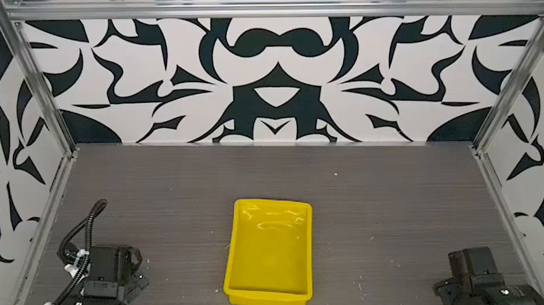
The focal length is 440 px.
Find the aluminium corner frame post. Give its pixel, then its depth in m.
(38, 84), 1.094 m
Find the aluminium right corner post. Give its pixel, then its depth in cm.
(542, 38), 99.6 cm
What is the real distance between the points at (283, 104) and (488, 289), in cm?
72.9
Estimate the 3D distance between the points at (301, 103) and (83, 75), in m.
0.567
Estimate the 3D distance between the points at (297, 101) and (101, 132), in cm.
56.2
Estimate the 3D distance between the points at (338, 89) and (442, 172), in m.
0.379
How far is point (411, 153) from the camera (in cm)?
126.1
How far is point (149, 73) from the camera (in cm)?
110.6
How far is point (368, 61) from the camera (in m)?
1.082
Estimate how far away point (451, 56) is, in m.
1.070
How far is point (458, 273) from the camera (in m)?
0.692
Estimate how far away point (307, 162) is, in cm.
125.4
